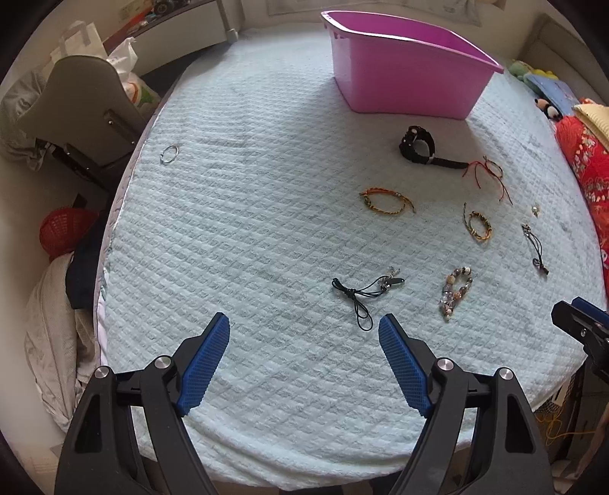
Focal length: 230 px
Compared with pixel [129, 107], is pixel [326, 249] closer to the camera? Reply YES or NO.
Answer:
YES
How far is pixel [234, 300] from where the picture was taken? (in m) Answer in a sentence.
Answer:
The distance between the camera and pixel [234, 300] comes out to 0.290 m.
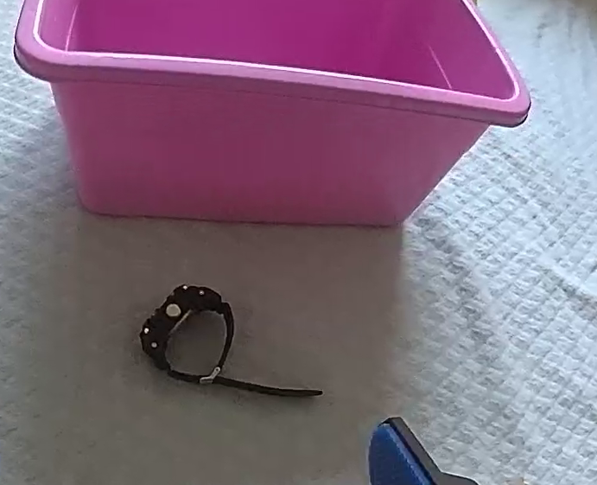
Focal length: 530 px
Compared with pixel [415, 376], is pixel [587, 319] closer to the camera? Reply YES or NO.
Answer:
NO
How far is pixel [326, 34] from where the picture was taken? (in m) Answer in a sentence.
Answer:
The distance between the camera and pixel [326, 34] comes out to 0.545 m.
